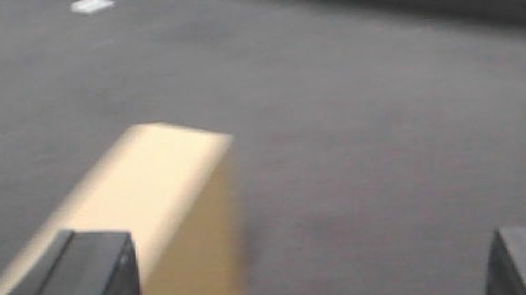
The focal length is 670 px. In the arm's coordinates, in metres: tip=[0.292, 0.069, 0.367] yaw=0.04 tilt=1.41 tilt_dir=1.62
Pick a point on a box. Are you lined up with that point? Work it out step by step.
Box: at (163, 233)
Going straight down, the gripper lands: below the picture
Gap right in the picture ≈ -0.078 m
Gap up in the picture ≈ 0.181 m
Picture right, in the arm's axes = (cos(yaw), sin(yaw)) = (cos(0.04), sin(0.04)) = (0.999, 0.040)
Picture up, in the arm's axes = (-sin(yaw), cos(yaw)) = (-0.040, 0.999)
Move = gap right * picture right + gap up * picture up = -0.078 * (0.999, 0.040) + 0.181 * (-0.040, 0.999) = (-0.085, 0.178) m
Target = tip + move = (0.292, 0.069) + (-0.085, 0.178) = (0.207, 0.247) m
Distance to move = sqrt((-0.085)^2 + 0.178^2) = 0.197 m
Lined up (within 0.02 m)? 0.197 >= 0.02, so no
